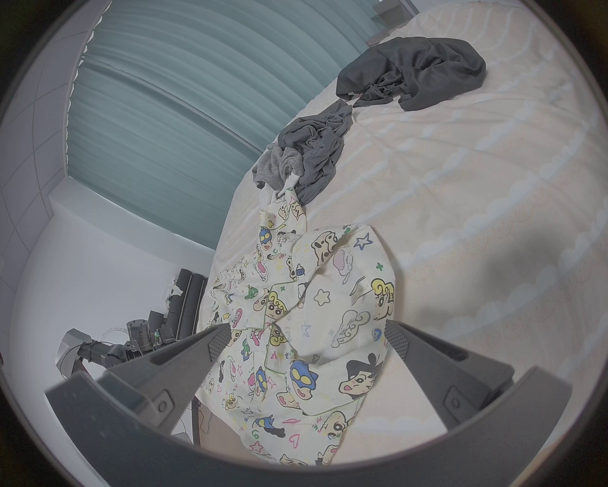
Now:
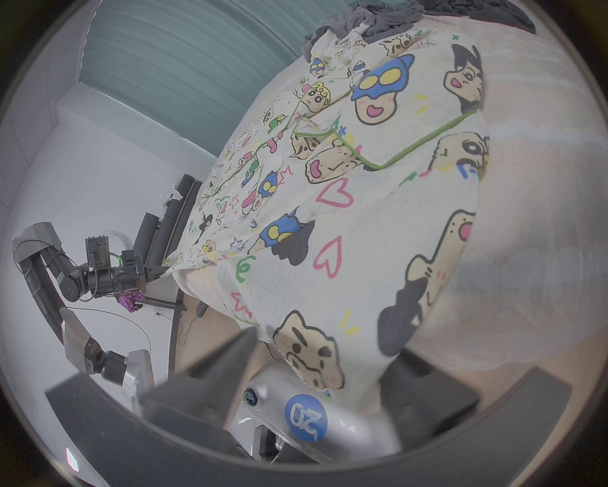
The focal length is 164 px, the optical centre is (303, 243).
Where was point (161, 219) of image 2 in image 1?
[165, 315]
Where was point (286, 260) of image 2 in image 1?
[279, 437]
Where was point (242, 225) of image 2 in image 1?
[252, 403]
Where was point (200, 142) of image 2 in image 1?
[191, 236]
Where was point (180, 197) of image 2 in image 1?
[180, 292]
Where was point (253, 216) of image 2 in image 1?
[258, 400]
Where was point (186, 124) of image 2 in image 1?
[175, 221]
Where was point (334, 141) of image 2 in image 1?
[287, 389]
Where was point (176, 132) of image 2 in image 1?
[167, 229]
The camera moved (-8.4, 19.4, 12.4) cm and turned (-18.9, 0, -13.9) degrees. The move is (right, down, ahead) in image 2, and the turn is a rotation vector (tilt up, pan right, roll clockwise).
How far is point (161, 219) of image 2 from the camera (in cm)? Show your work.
In image 1: (165, 315)
Lens distortion: too large to triangulate
Estimated depth ≈ 162.6 cm
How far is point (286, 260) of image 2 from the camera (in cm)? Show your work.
In image 1: (279, 437)
Lens distortion: too large to triangulate
Estimated depth ≈ 10.7 cm
